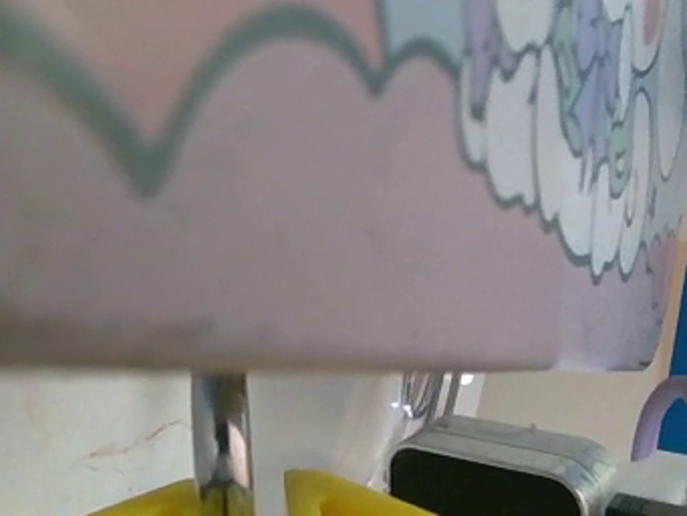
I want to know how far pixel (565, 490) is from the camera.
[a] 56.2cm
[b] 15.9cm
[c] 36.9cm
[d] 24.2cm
[b]
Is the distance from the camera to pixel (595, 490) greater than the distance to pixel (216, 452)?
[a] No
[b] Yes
[b]
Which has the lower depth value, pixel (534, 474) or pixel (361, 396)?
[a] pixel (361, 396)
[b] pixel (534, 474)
[b]
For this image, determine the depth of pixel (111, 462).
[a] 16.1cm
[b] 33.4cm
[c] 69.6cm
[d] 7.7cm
[a]
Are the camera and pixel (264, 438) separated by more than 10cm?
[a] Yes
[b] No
[a]
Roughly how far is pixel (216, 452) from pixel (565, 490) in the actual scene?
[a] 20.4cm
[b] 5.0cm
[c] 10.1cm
[c]
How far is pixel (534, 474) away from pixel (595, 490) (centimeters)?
1.2cm
